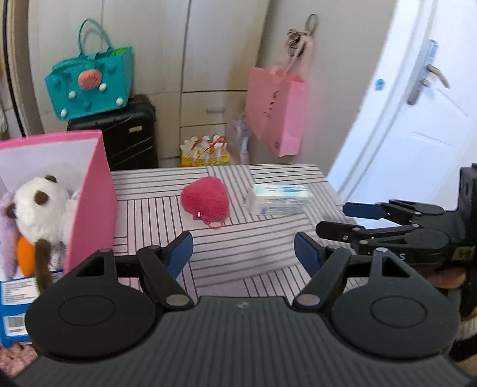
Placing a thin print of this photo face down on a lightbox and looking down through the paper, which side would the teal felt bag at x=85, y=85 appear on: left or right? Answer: right
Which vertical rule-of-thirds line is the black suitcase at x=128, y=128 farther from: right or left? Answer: right
